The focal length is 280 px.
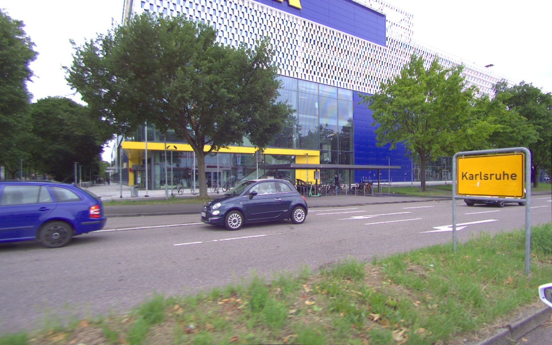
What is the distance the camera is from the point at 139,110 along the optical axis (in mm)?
15688

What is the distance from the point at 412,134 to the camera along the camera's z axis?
89.5ft

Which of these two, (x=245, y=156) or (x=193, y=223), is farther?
(x=245, y=156)

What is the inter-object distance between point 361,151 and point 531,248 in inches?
1785

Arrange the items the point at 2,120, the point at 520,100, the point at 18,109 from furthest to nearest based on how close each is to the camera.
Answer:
the point at 520,100, the point at 18,109, the point at 2,120

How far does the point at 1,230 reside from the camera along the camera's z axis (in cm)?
574

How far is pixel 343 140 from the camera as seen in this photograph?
6108 centimetres

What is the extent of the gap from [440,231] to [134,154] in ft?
151

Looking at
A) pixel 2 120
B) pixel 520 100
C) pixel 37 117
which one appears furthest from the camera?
pixel 37 117

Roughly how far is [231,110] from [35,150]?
58.2m

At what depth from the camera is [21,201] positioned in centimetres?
595

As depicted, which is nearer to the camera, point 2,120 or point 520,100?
point 2,120

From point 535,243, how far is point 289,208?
602cm

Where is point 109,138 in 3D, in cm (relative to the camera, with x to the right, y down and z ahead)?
(-1046, -218, 1759)

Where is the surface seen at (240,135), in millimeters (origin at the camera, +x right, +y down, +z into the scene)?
(-2164, -2144, 16181)

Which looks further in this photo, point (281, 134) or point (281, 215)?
point (281, 134)

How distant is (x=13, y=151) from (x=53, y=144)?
5.75 m

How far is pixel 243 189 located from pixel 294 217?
2.05m

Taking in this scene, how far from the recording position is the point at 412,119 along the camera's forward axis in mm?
28484

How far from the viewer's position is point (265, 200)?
888 cm

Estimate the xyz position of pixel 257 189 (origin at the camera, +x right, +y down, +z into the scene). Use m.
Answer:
(-0.73, 0.51, 9.93)

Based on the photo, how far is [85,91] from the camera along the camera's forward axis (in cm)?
1287

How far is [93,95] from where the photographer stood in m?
13.3
